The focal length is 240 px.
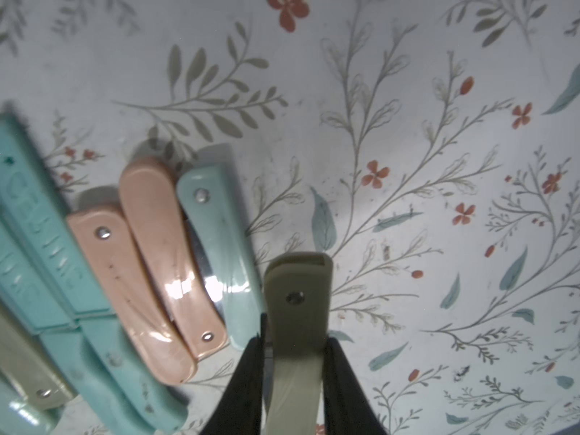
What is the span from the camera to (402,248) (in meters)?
0.142

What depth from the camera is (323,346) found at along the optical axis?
0.286 feet

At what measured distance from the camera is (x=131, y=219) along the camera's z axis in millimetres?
106

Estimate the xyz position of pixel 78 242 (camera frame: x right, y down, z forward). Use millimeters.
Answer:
(-90, 10, 107)

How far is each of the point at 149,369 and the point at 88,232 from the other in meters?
0.078

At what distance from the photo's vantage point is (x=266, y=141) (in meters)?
0.111

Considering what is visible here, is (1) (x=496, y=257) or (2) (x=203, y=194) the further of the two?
(1) (x=496, y=257)

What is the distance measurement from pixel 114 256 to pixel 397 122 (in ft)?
0.470

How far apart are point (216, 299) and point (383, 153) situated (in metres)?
0.113

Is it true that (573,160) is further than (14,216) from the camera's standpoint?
Yes

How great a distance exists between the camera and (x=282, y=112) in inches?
4.25

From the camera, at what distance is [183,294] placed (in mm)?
122

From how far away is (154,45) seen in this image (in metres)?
0.093

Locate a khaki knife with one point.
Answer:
[300,297]

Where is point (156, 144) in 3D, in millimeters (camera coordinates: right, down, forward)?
(-57, -29, 105)

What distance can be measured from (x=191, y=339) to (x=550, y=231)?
229mm

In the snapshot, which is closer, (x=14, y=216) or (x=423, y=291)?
(x=14, y=216)

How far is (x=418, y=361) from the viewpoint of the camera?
0.177 meters
